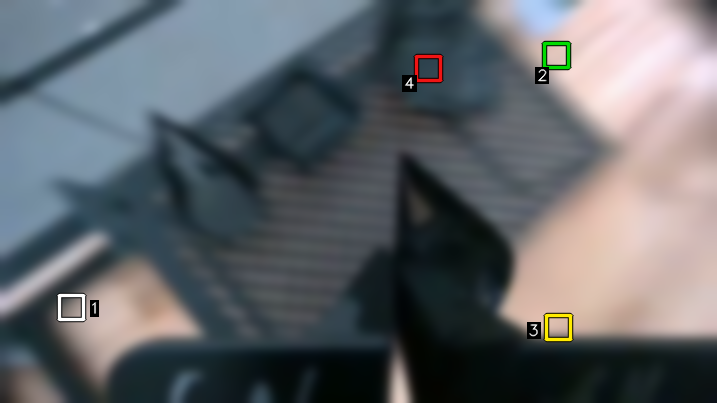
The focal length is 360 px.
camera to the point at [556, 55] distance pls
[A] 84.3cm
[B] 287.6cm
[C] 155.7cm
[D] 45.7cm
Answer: D
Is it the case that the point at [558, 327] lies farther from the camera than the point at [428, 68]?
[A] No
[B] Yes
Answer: B
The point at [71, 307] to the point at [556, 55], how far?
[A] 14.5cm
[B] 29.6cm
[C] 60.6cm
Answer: C
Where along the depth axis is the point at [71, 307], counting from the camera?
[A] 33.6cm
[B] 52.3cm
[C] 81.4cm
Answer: A
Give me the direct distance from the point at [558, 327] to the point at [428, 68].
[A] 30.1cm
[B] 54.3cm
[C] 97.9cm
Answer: A
